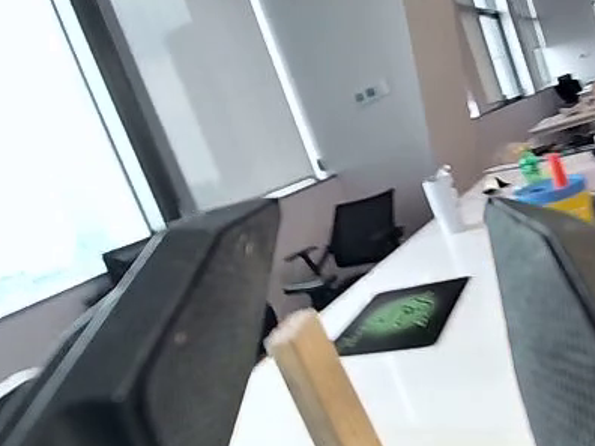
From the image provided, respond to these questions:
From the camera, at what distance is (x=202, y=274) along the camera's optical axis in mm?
71

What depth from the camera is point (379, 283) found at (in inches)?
42.13

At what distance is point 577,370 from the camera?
0.059 meters

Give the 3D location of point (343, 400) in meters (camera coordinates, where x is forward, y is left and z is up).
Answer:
(0.266, -0.027, -0.101)

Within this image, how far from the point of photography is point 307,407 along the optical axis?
0.261m

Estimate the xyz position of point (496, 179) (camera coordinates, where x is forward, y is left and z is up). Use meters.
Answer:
(1.646, -0.761, 0.166)

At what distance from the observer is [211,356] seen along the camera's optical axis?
74 millimetres

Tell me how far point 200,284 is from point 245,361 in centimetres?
2.4

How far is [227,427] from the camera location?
81mm

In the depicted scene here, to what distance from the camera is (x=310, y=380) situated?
25.8 centimetres

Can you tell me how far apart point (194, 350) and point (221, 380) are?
1.1 centimetres

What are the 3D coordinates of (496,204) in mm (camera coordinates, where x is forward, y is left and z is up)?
(89, -41, 4)

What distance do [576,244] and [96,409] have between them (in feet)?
0.223

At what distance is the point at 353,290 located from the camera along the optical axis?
1099 mm

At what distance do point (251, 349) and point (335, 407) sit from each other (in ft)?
0.628

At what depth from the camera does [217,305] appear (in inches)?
2.95
